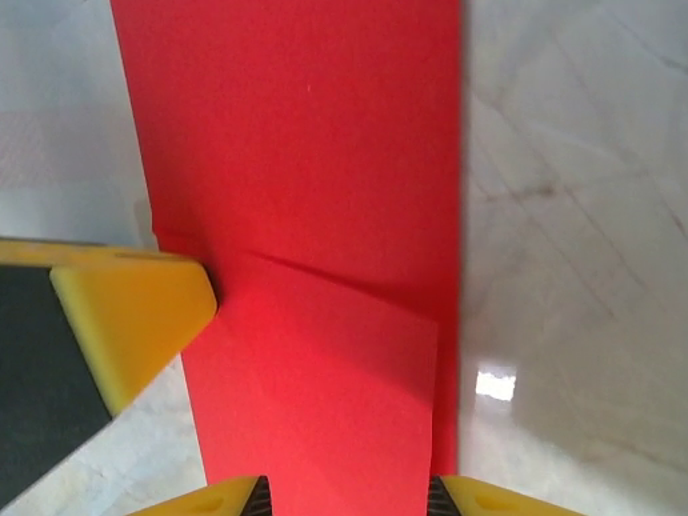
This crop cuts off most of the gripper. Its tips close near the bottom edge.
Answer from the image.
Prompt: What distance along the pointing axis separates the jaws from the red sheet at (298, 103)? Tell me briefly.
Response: The red sheet: 4.6 centimeters.

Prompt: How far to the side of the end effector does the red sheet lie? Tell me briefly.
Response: 1.0 centimeters to the left, roughly.

